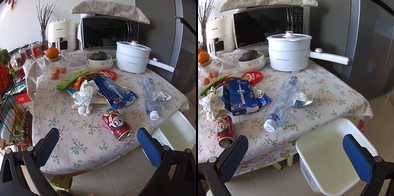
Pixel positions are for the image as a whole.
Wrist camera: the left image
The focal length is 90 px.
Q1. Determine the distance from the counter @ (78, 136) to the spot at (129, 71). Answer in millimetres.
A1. About 468 millimetres.

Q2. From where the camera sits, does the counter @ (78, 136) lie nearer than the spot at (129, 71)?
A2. Yes.

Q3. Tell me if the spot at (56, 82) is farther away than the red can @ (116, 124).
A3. Yes.

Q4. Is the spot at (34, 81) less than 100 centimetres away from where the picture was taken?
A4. Yes.

